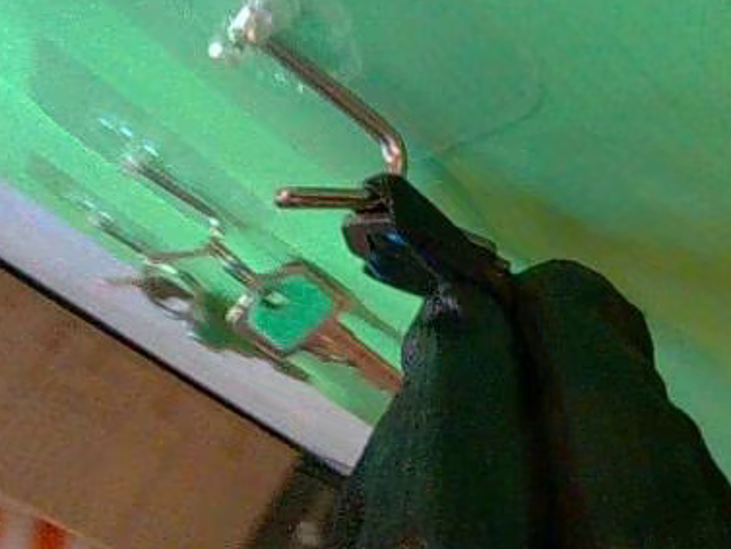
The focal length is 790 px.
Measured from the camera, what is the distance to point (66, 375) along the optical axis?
754 millimetres

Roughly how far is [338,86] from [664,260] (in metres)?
0.045

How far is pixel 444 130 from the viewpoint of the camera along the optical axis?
93mm

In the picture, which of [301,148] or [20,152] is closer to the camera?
[301,148]

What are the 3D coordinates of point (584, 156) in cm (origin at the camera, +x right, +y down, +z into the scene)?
(2.4, -1.3, 8.3)

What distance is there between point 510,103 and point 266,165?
65 millimetres

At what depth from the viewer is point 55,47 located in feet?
0.481

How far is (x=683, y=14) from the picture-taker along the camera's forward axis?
0.061 meters

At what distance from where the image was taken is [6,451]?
29.30 inches

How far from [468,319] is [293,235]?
89 mm

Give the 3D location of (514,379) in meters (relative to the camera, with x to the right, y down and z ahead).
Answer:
(0.015, 0.010, 0.076)

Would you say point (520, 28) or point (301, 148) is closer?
point (520, 28)

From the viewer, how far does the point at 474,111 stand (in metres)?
0.087

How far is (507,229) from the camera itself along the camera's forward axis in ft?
0.349

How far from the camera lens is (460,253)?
0.314 ft

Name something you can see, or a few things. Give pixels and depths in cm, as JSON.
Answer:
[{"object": "hook", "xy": [330, 97], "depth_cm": 9.6}]

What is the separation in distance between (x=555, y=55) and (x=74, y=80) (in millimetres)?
114
